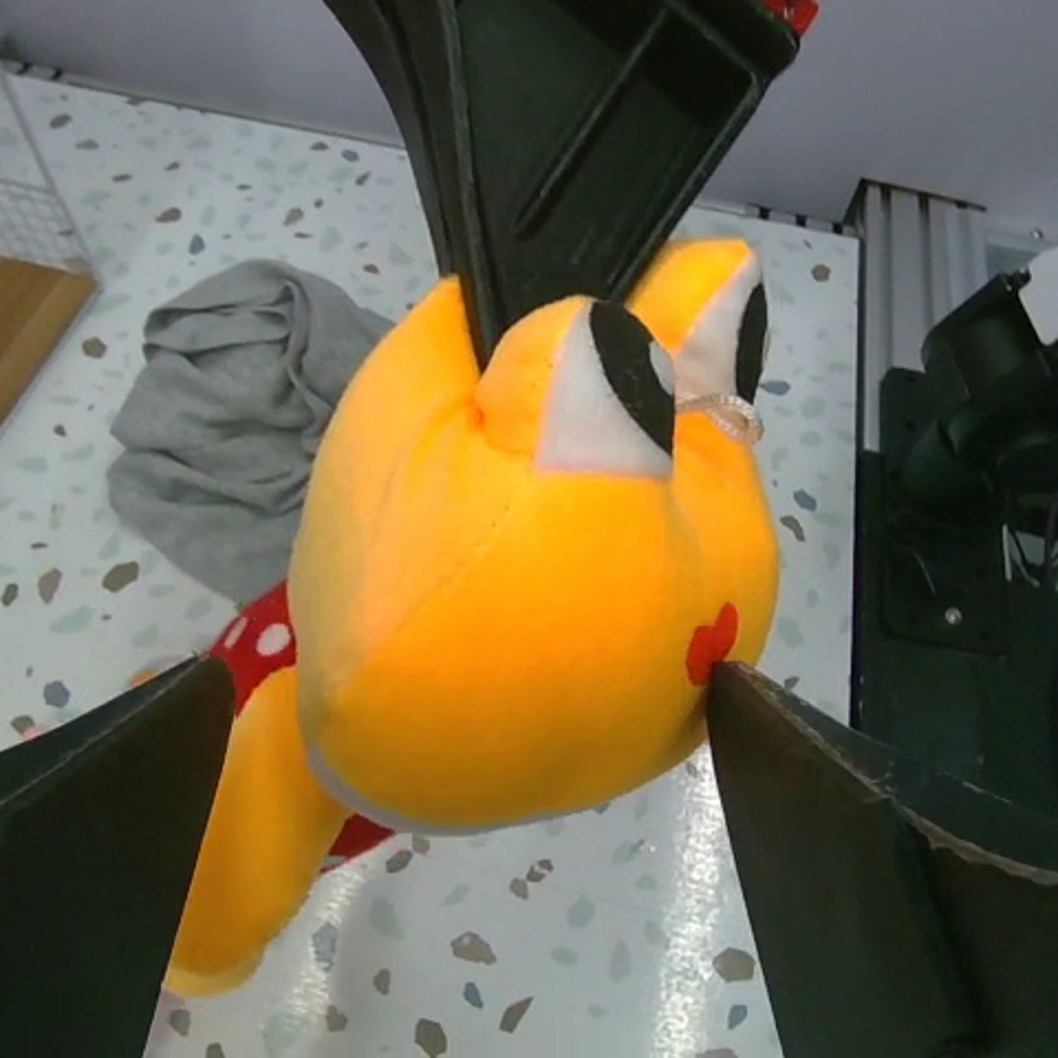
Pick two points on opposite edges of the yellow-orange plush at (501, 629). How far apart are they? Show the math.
Real size ~ 7.0 cm
Opposite edges: (291, 565), (705, 691)
Size in the image = sqrt((705 - 291)**2 + (691 - 565)**2) = 433 px
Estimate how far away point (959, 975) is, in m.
0.067
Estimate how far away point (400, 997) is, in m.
0.377
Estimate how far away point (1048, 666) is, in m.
0.472
